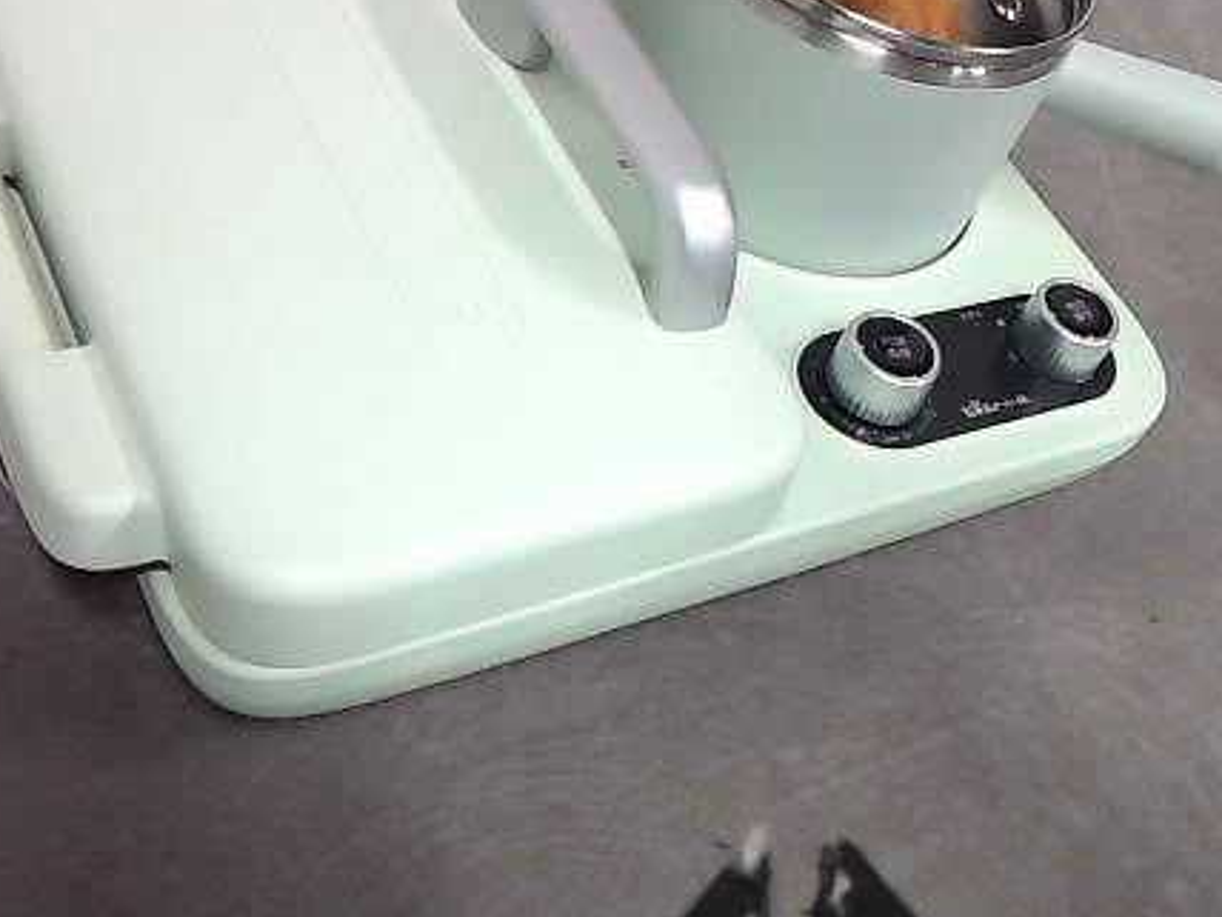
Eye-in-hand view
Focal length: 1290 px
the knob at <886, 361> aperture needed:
0.03 m
